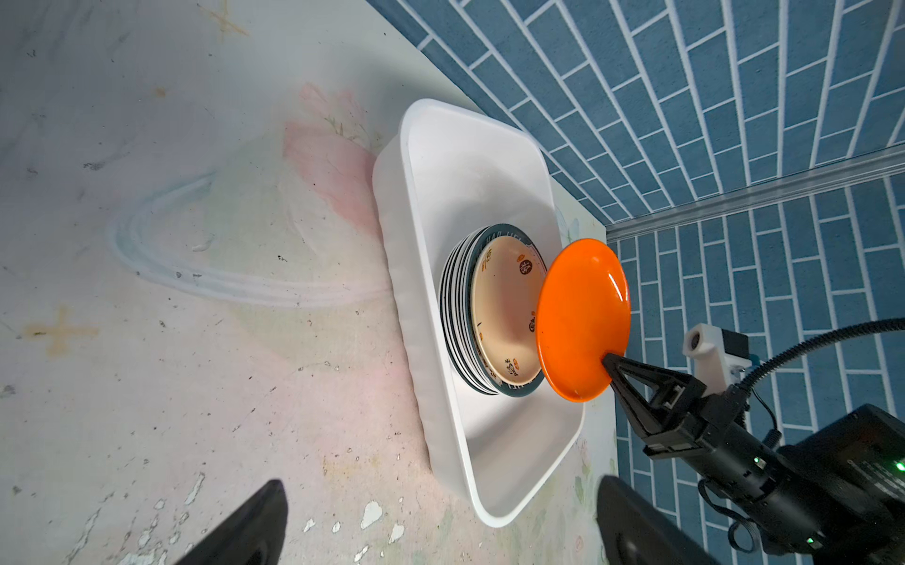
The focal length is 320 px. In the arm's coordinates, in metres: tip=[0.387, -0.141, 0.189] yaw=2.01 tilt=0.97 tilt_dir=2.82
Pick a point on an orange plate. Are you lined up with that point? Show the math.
Orange plate: at (582, 309)
Spot straight below the gripper: (251, 423)
Gap right in the image ≈ 0.264 m
Gap up in the image ≈ 0.088 m
Image right, in the arm's axes = (cos(yaw), sin(yaw)) = (cos(2.01), sin(2.01)) = (-0.425, 0.905)
Image up, in the arm's axes = (-sin(yaw), cos(yaw)) = (-0.905, -0.425)
Move = gap right × image right + gap up × image up = 0.264 × (-0.425, 0.905) + 0.088 × (-0.905, -0.425) = (-0.192, 0.202) m
Target = tip + move = (0.387, -0.141) + (-0.192, 0.202) = (0.195, 0.061) m
Distance to move = √((-0.192)² + 0.202²) = 0.279 m
Lined up (within 0.02 m)? 0.279 ≥ 0.02, so no
